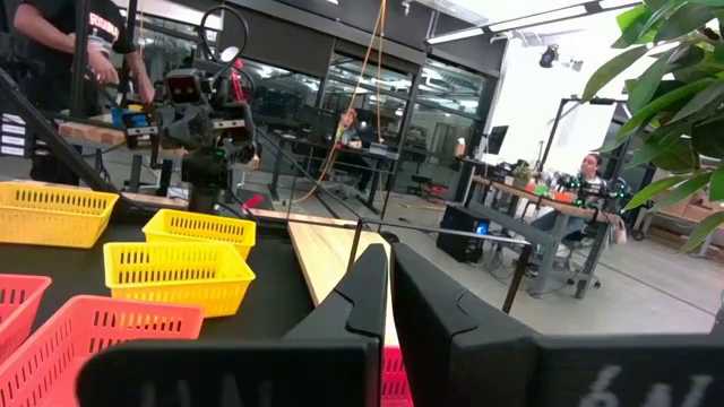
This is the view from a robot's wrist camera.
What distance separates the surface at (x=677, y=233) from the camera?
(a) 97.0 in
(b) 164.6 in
(b) 164.6 in
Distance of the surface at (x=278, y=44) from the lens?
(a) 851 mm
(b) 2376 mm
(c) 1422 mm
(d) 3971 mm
(d) 3971 mm
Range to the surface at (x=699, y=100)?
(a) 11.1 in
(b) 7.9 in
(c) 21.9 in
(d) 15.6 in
(b) 7.9 in
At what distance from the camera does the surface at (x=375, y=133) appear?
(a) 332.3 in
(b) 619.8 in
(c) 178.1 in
(c) 178.1 in
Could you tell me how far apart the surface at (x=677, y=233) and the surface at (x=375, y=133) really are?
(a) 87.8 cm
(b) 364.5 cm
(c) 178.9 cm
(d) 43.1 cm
(b) 364.5 cm
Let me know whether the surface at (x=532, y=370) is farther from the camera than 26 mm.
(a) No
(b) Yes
(b) Yes
